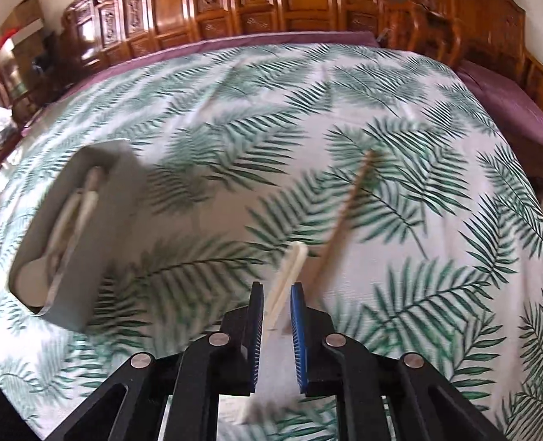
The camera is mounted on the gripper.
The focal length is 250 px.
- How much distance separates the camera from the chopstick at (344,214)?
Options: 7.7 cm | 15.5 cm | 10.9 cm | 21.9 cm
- 21.9 cm
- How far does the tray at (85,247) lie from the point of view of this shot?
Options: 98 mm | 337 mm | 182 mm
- 182 mm
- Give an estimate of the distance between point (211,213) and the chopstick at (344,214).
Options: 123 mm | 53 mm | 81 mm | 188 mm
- 123 mm
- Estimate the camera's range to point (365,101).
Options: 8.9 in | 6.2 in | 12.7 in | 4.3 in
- 12.7 in
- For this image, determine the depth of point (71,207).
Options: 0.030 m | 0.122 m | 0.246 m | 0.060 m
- 0.246 m
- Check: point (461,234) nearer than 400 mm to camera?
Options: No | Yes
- Yes
